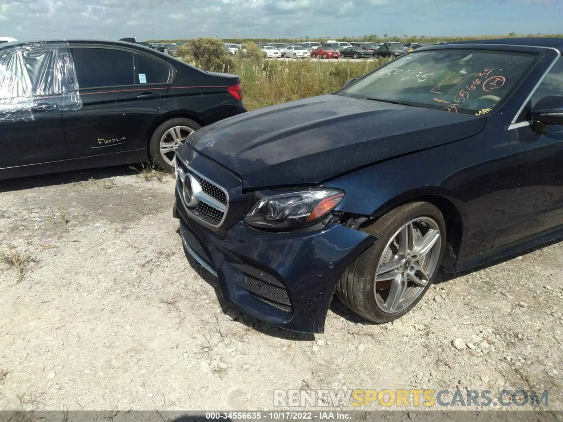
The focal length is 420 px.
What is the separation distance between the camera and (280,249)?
2.18 m

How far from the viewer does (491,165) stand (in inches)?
103

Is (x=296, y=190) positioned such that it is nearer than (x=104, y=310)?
Yes

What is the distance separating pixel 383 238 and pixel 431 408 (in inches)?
35.3

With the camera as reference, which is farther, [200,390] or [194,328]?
[194,328]

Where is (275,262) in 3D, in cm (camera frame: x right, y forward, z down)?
(-3, 219, 27)

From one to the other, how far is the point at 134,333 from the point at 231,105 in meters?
3.70

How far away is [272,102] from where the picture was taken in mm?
9852

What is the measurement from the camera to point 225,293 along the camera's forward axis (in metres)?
2.45

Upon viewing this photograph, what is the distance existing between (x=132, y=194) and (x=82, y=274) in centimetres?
174

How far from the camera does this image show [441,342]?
102 inches

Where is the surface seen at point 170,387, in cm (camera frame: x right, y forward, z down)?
(-59, 224, 94)

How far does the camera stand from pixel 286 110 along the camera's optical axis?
11.0ft

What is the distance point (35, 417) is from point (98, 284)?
1157mm

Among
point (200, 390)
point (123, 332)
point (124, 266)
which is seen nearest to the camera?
point (200, 390)

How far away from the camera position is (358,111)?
3.06 meters

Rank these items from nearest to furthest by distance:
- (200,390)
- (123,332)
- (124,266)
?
(200,390) < (123,332) < (124,266)

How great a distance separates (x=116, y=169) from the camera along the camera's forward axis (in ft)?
18.9

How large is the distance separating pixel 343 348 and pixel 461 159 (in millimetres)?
1336

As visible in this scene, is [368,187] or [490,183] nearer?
[368,187]

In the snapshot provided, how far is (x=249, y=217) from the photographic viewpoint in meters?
2.29

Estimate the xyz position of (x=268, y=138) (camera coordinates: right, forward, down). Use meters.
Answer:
(-0.09, 2.69, -0.46)

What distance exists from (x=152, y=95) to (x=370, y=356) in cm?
410
